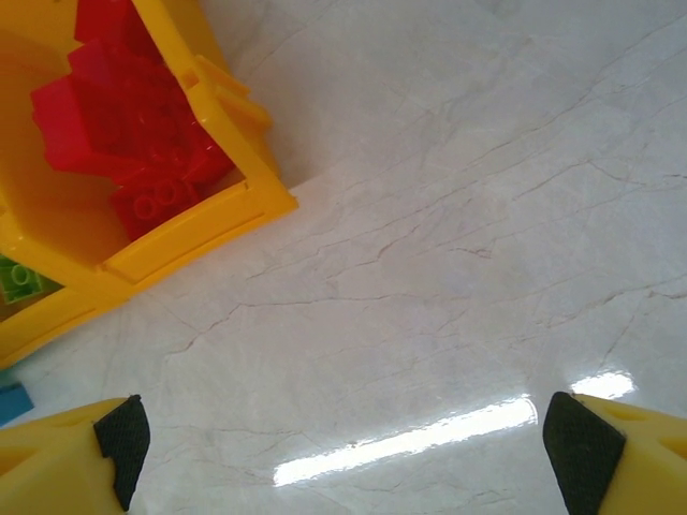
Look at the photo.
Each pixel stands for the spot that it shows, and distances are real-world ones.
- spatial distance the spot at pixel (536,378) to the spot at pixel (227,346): 17.8 centimetres
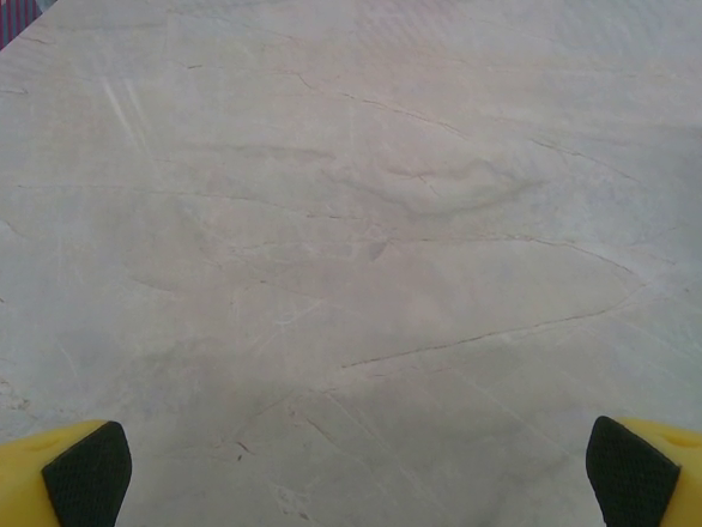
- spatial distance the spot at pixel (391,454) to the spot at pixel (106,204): 16.5 centimetres
